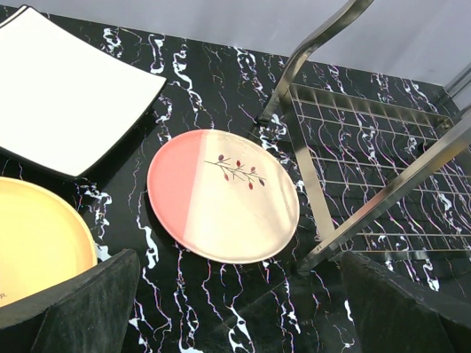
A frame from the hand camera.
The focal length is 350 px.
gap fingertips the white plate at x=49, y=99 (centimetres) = 39.2
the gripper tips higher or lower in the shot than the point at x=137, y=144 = lower
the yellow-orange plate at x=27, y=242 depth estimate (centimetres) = 34.0
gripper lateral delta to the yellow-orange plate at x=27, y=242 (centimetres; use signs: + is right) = -21.6
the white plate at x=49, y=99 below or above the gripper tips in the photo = above
